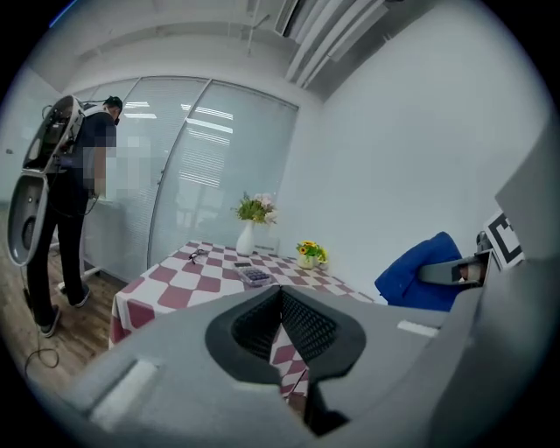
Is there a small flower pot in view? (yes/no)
Yes
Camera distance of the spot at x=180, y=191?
Approx. 0.994 metres
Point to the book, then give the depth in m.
Not in the image
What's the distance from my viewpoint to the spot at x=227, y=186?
Approx. 1.121 metres
